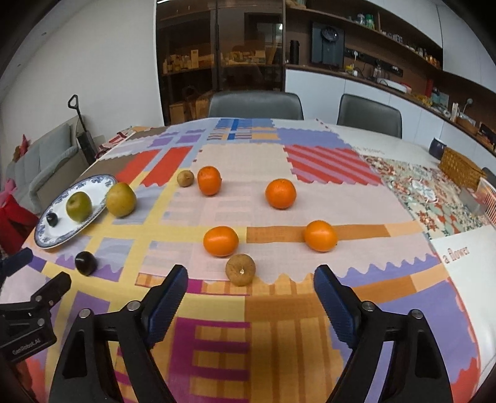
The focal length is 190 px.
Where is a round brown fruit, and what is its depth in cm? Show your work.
Pixel: (240, 267)
Edges: (225, 270), (255, 270)
Size in pixels = 255 − 225 = 30 px
True size ≈ 2.6 cm
Depth = focal length × true size ÷ size in pixels = 190 × 2.6 ÷ 30 = 16.5 cm
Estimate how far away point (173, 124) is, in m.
1.22
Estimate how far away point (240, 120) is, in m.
0.61
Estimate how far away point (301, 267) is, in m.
0.18
